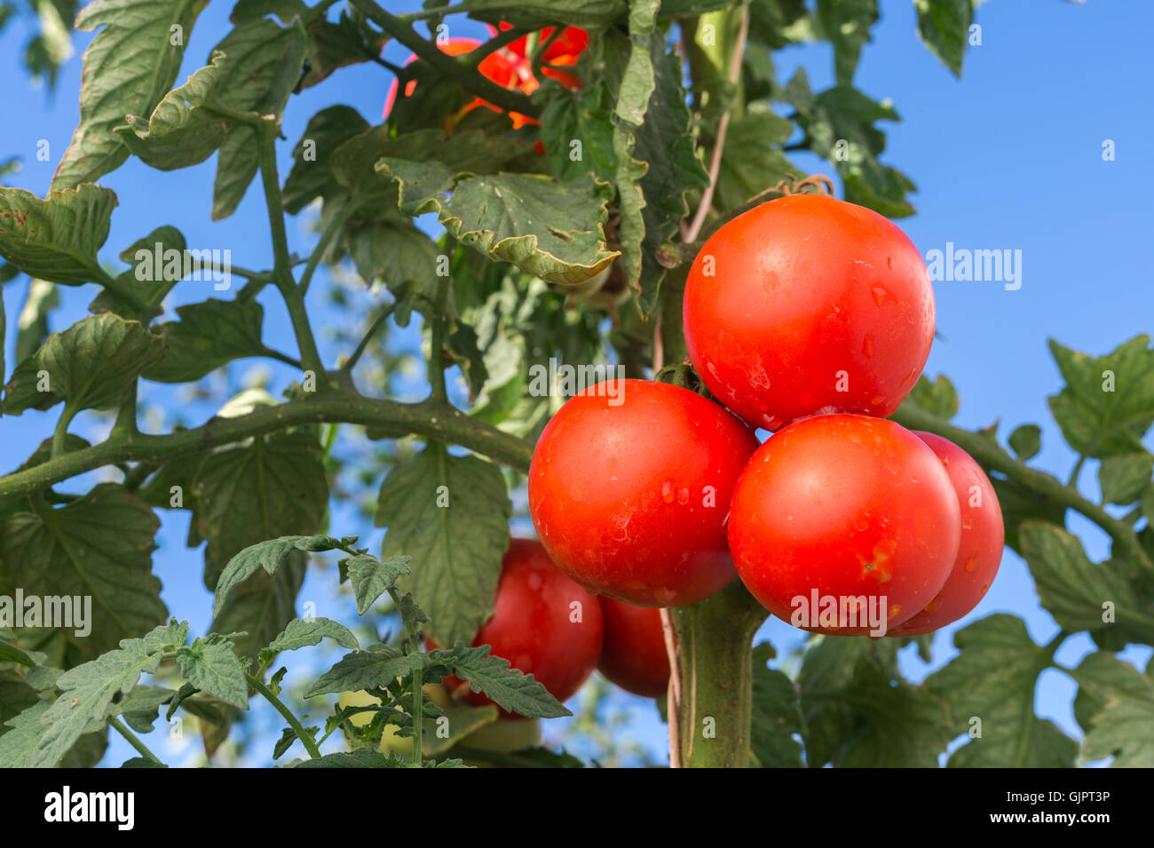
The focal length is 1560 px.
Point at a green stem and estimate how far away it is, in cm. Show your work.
Position in the image: (714, 679)
Edges: (704, 767), (734, 581)
Size in pixels = √((734 − 704)² + (767 − 581)²) = 188 px
Physical size ≈ 6.1 cm
Distance = focal length × physical size / size in pixels = 1560 × 6.1 / 188 = 50.6 cm
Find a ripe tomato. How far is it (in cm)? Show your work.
Position in the image: (809, 312)
Edges: (684, 316), (931, 307)
Size in pixels = √((931 − 684)² + (316 − 307)²) = 247 px
Physical size ≈ 6.8 cm
Distance = focal length × physical size / size in pixels = 1560 × 6.8 / 247 = 42.9 cm
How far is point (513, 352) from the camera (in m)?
0.760
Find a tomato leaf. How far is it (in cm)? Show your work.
Position in the image: (448, 535)
Edges: (434, 443), (464, 639)
Size in pixels = √((464 − 434)² + (639 − 443)²) = 198 px
Physical size ≈ 7.3 cm
Distance = focal length × physical size / size in pixels = 1560 × 7.3 / 198 = 57.5 cm
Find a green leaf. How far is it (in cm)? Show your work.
Position in the image: (511, 216)
Edges: (382, 172), (615, 253)
Size in pixels = √((615 − 382)² + (253 − 172)²) = 247 px
Physical size ≈ 7.4 cm
Distance = focal length × physical size / size in pixels = 1560 × 7.4 / 247 = 46.7 cm
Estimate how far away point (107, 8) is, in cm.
49.8
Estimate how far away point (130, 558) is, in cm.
54.9
